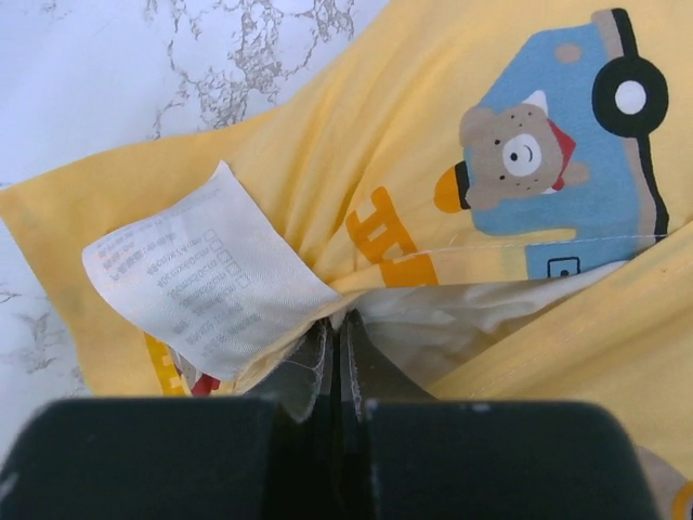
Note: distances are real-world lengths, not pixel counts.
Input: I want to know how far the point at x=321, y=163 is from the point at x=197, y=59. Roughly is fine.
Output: around 15 centimeters
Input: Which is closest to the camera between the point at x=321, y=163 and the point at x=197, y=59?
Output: the point at x=321, y=163
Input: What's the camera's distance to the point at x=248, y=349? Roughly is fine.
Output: around 12 centimeters
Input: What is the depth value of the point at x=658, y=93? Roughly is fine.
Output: around 10 centimeters
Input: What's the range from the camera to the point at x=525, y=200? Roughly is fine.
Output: around 11 centimeters
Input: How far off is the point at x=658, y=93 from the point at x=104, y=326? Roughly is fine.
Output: around 20 centimeters
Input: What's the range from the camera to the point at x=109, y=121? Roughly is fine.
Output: around 22 centimeters
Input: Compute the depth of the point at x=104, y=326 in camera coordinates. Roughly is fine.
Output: around 17 centimeters
